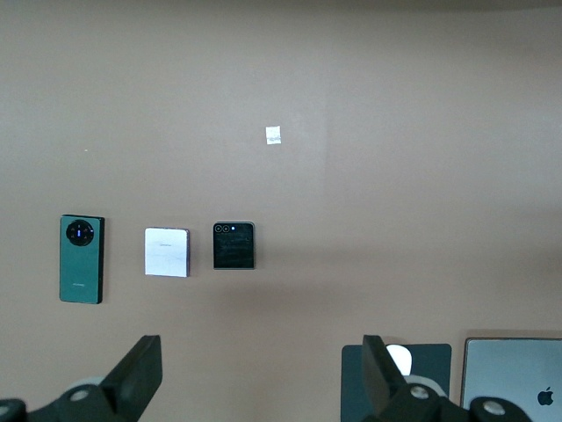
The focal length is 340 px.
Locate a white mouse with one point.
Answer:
(400, 359)

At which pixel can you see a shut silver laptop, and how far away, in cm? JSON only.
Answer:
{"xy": [513, 378], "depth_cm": 63.4}

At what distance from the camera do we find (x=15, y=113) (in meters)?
0.576

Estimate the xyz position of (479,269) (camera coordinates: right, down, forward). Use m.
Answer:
(0.359, 0.100, 0.619)

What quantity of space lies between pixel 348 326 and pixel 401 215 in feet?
0.736

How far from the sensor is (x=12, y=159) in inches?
23.03

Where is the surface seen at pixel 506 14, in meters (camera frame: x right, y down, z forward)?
(0.376, -0.338, 0.570)

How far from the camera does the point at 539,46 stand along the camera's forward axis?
0.577 m

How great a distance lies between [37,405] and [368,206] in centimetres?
71.3

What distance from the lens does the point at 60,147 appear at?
22.99 inches

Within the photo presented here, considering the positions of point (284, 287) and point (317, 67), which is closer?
point (317, 67)

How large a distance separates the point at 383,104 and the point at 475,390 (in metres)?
0.557

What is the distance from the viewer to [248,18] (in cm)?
56.4

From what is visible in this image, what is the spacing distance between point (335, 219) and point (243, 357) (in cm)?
30.6

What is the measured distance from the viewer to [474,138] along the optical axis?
1.947 feet

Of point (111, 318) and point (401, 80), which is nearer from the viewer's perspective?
point (401, 80)

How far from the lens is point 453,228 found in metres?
0.610

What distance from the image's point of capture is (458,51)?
0.576 metres

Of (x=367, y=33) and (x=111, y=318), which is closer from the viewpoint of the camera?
(x=367, y=33)
